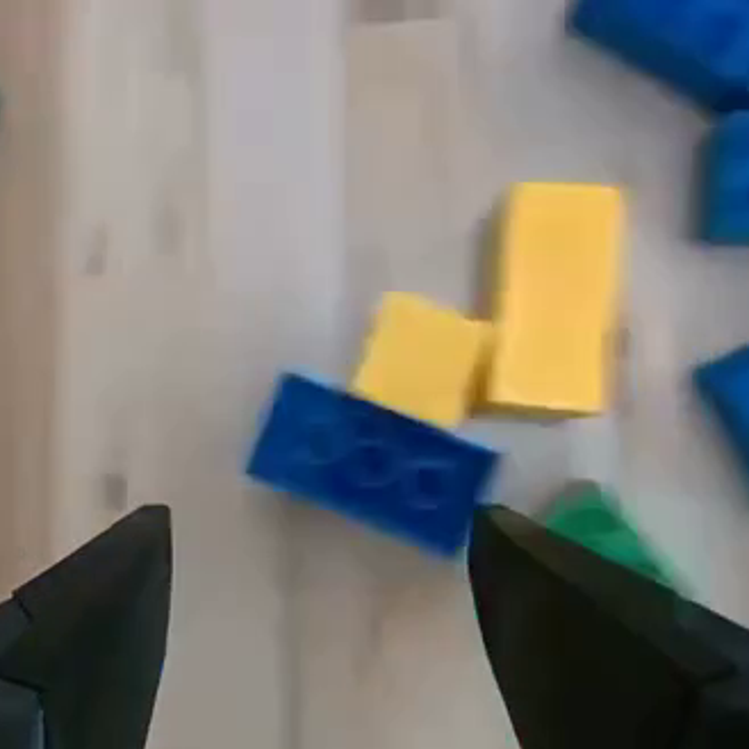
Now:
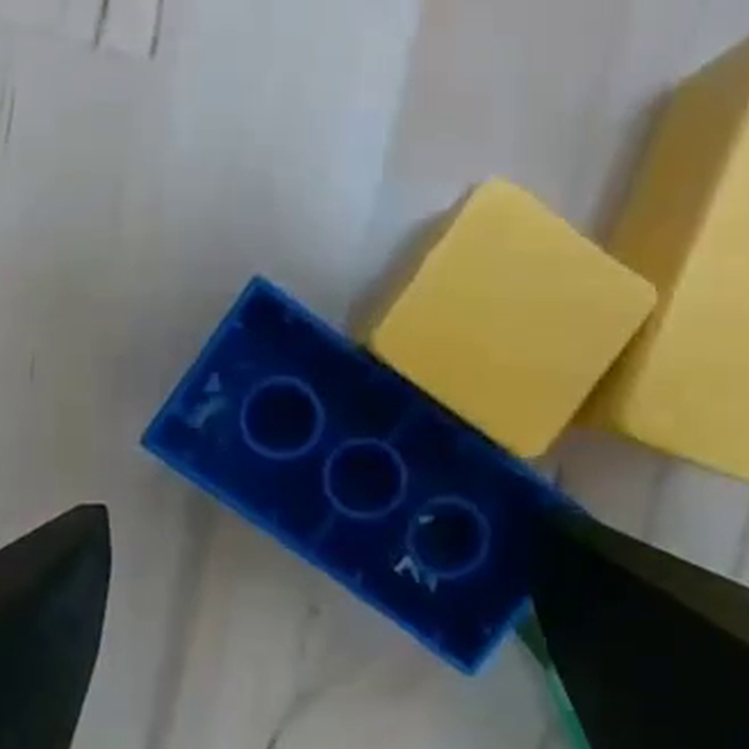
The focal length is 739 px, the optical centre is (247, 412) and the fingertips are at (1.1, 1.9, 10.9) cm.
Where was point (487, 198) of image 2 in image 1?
[392, 305]
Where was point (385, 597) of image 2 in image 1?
[403, 525]
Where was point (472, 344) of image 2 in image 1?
[404, 377]
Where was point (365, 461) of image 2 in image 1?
[369, 452]
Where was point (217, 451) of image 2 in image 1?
[286, 467]
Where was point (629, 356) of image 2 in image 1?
[491, 362]
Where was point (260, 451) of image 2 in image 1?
[311, 462]
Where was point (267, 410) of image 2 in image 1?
[310, 439]
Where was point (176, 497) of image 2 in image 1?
[268, 507]
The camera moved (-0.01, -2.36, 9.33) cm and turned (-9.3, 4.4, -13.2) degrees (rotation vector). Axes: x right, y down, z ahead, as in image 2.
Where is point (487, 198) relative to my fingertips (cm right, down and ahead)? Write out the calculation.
In image 1: (392, 305)
Lens distortion: small
Corrected for the turn = (392, 305) rotated by (9.3, -4.4, 13.2) degrees = (373, 213)
Shift in x = 373 - 487 = -114 px
Pixels from centre = 373 - 247 = 126 px
Depth = (focal length * move right - pixels from centre * move ahead) / shift = (739 * (-0.01) - 126 * 9.33) / (-114) = (-7.39 - 1175.58) / (-114) = -1182.97 / (-114) = 10.4 cm
Right of the camera = (x - centre x) * depth / focal length = (487 - 247) * 10.4 / 739 = 3.4 cm
Down from the camera = (y - centre y) * depth / focal length = (198 - 412) * 10.4 / 739 = -3.0 cm
From the fingertips = (right, down, depth) - fingertips = (3.4, -3.0, 10.4) - (1.1, 1.9, 10.9) = (2.3, -4.9, -0.5) cm
If I closed now, would that point be between the fingertips? no
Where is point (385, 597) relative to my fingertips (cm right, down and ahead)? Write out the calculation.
In image 1: (403, 525)
Lens distortion: small
Corrected for the turn = (403, 525) rotated by (9.3, -4.4, 13.2) degrees = (328, 430)
Shift in y = 430 - 597 = -167 px
Pixels from centre = 430 - 412 = 18 px
Depth = (focal length * move down - pixels from centre * move ahead) / shift = (739 * (-2.36) - 18 * 9.33) / (-167) = (-1744.04 - 167.94) / (-167) = -1911.98 / (-167) = 11.4 cm
Right of the camera = (x - centre x) * depth / focal length = (385 - 247) * 11.4 / 739 = 2.1 cm
Down from the camera = (y - centre y) * depth / focal length = (597 - 412) * 11.4 / 739 = 2.9 cm
From the fingertips = (right, down, depth) - fingertips = (2.1, 2.9, 11.4) - (1.1, 1.9, 10.9) = (1.0, 1.0, 0.5) cm
If I closed now, would that point be between the fingertips? maybe
